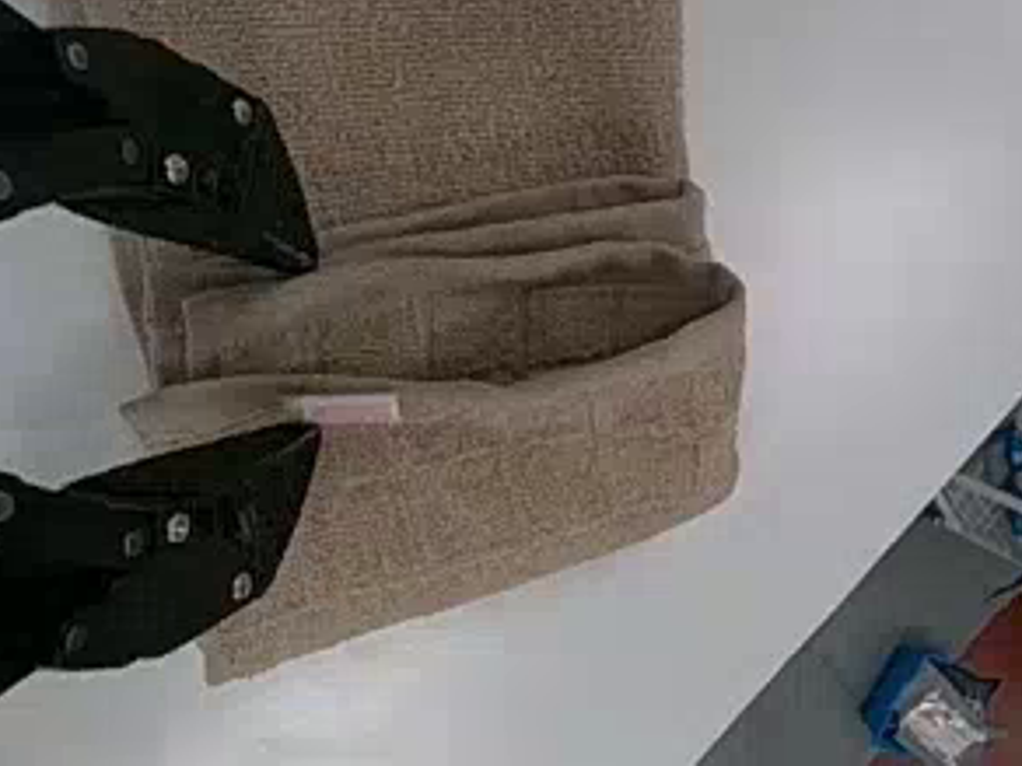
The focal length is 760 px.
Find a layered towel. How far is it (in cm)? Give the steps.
Location: (453, 54)
Edge pixels: (131, 306), (701, 215)
Span in the image = sqrt((701 - 131)**2 + (306 - 215)**2) = 577 px
Actual span ~ 17.4 cm
Depth = focal length * actual span / span in the image = 760 * 17.4 / 577 = 22.9 cm
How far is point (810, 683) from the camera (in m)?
1.652
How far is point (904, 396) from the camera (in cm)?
34.8
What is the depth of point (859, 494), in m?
0.348
